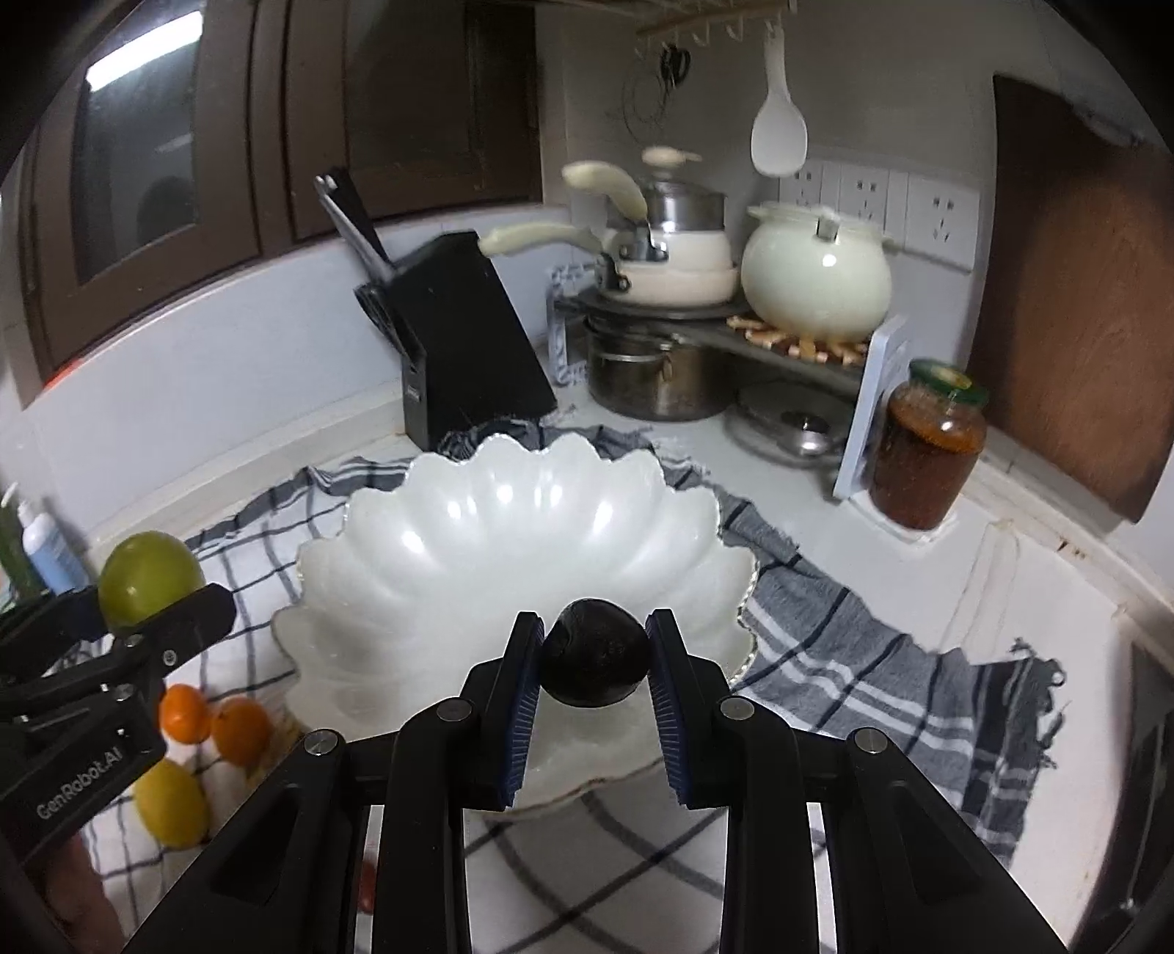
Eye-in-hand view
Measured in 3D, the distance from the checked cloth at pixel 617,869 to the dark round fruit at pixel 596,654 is 157 millimetres.
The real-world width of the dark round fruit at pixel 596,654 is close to 26 millimetres.
